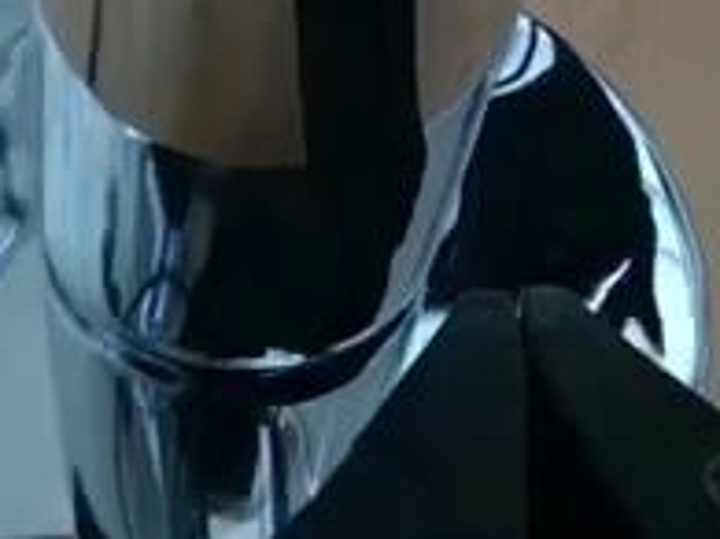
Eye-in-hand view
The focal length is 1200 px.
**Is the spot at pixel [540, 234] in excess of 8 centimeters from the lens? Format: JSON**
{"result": true}

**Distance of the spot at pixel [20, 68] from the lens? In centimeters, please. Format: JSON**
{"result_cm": 13.9}

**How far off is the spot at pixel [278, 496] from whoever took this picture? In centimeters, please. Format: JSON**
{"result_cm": 11.3}

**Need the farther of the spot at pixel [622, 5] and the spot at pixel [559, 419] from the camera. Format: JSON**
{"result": "spot at pixel [622, 5]"}

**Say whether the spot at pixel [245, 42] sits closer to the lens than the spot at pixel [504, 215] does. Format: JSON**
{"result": true}

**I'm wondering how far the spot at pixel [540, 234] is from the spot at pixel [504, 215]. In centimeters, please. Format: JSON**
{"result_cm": 0.5}

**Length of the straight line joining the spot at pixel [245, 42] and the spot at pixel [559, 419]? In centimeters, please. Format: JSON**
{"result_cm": 3.5}

